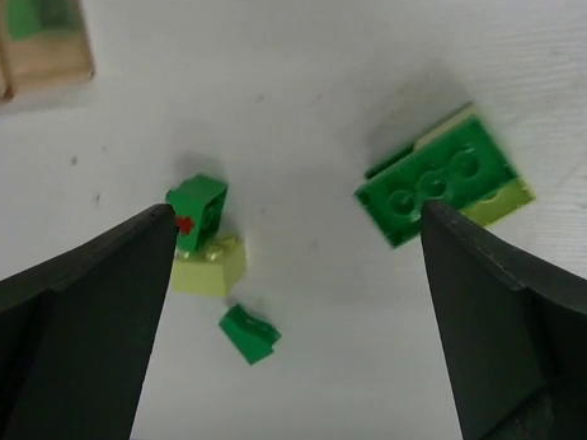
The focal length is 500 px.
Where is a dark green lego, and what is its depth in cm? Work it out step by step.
Location: (254, 337)
Opposite edges: (232, 307), (269, 354)
Apparent size = √((269 − 232)² + (354 − 307)²) = 60 px
True size ≈ 3.4 cm
Distance from the camera = focal length × true size ÷ apparent size = 500 × 3.4 ÷ 60 = 28.3 cm
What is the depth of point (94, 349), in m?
0.09
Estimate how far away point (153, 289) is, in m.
0.13
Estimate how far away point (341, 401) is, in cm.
30.2
